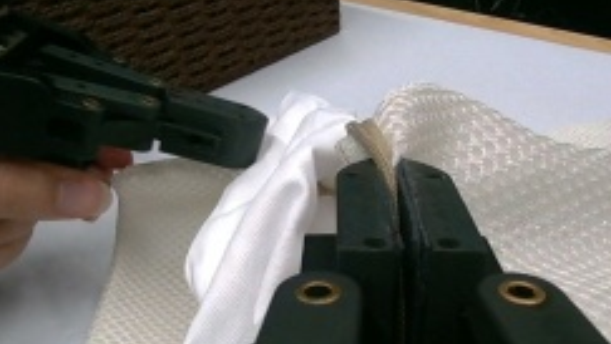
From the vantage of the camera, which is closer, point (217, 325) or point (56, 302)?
point (217, 325)

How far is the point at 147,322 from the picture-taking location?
22.8 centimetres

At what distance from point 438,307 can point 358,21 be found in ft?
1.567

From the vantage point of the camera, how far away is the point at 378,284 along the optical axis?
0.079 meters

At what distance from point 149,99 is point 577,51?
1.187 ft

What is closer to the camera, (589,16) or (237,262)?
(237,262)

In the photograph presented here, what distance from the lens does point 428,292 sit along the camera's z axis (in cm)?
7.7

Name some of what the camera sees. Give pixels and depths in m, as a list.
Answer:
- shirt (265,214): 0.167 m

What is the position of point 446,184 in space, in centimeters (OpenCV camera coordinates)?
(2.6, 0.2, 9.9)

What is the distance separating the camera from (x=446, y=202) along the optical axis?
0.091 meters

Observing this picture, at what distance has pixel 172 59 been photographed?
0.397 meters

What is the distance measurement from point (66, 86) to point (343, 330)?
16.1cm

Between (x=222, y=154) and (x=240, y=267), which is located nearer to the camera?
(x=240, y=267)

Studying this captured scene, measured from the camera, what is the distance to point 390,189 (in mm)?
110

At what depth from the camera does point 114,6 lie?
35.6cm

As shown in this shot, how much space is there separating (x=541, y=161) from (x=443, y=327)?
6.31 inches

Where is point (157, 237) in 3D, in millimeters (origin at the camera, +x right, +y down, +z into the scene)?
(-69, 31, 259)

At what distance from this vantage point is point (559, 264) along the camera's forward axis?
220mm
